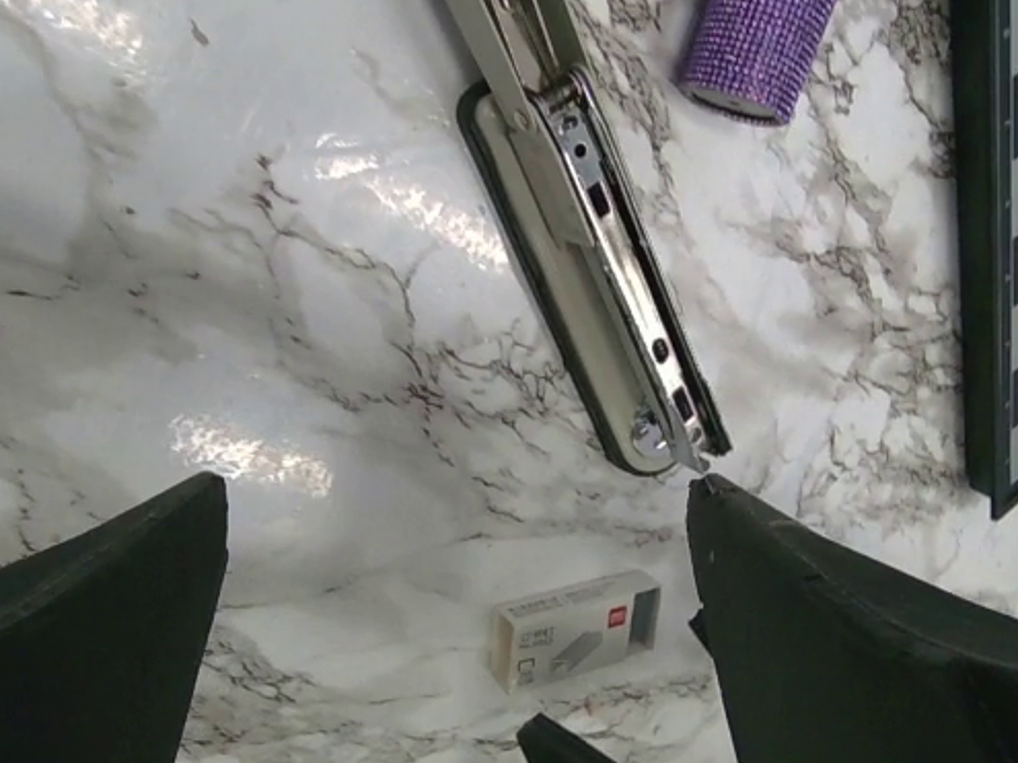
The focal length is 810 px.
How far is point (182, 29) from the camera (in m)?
0.19
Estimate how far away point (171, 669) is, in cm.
12.1
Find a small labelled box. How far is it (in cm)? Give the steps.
Location: (572, 630)
Opposite edges: (565, 587), (586, 671)
Span in pixels = sqrt((586 - 565)^2 + (671 - 587)^2) = 87 px
Physical span: about 3.4 cm
Depth = focal length * physical span / span in pixels = 810 * 3.4 / 87 = 31.7 cm
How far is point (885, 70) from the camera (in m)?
0.31
